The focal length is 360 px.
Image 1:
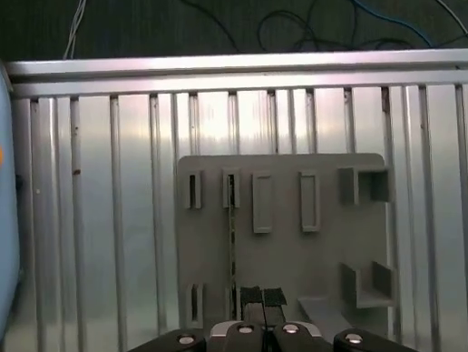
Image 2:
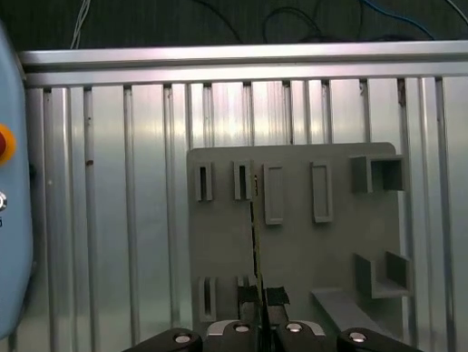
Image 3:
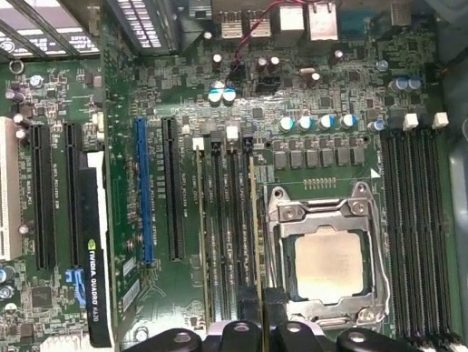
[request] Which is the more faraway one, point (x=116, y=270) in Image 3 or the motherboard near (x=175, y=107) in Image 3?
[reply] The motherboard near (x=175, y=107) in Image 3
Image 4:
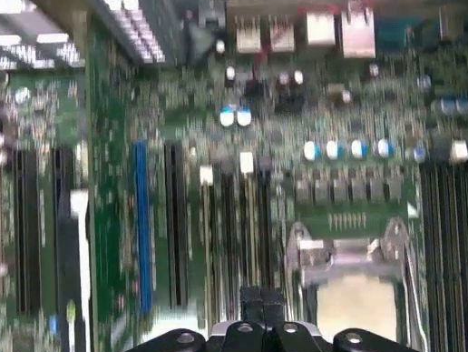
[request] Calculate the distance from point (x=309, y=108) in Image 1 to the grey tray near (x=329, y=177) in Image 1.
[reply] 0.074 meters
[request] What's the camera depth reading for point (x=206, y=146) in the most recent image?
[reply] 0.203 meters
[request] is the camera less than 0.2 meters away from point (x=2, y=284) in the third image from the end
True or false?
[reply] False
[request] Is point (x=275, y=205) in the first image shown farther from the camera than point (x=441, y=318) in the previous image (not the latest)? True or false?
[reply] True
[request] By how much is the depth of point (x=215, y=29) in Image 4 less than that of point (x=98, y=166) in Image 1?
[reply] 0.174 meters
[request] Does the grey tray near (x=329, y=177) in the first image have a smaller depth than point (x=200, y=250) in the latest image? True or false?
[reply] False
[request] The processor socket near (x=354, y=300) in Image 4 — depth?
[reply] 0.197 meters
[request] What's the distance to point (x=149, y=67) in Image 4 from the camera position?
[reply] 0.200 meters
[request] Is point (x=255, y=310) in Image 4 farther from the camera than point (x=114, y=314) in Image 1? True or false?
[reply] False
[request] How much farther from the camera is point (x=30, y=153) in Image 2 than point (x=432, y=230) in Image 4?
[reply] 0.154 meters
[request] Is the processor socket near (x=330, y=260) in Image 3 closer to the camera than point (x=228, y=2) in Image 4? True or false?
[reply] False
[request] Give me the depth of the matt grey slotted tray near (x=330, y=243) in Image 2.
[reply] 0.354 meters
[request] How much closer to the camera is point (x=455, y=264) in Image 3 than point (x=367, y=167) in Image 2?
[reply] 0.078 meters
